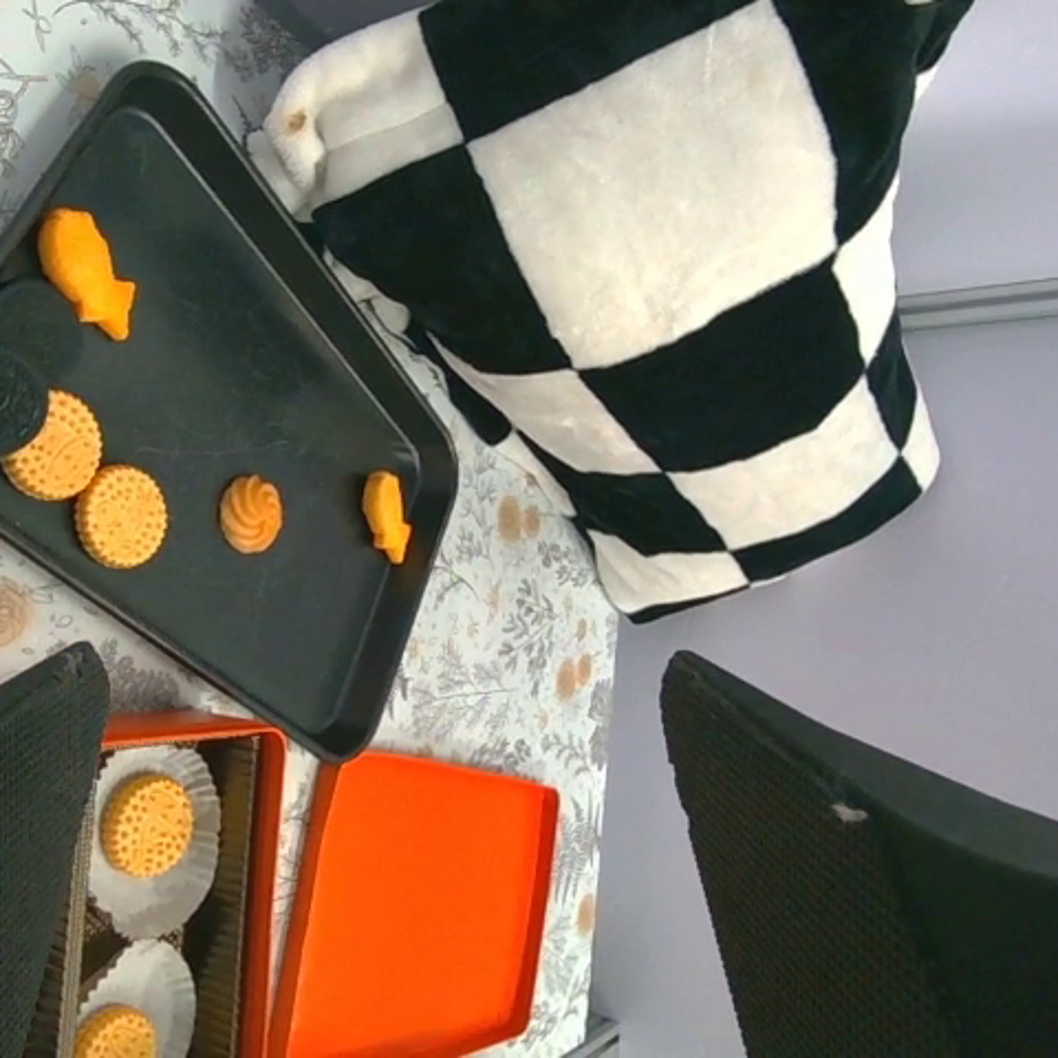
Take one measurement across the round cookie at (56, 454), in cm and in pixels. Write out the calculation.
Real size ≈ 4.7 cm
Endpoints: (28, 495), (88, 411)
Size in pixels = sqrt((88 - 28)^2 + (495 - 411)^2) = 103 px
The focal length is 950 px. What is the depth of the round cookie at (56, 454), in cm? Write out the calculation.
Depth = focal length * real size / size in pixels = 950 * 4.7 / 103 = 43.3 cm
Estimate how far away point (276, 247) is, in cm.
52.5
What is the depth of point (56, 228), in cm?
40.5
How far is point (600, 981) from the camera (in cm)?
100.1
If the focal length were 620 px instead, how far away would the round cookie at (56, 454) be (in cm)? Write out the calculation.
Depth = focal length * real size / size in pixels = 620 * 4.7 / 103 = 28.3 cm
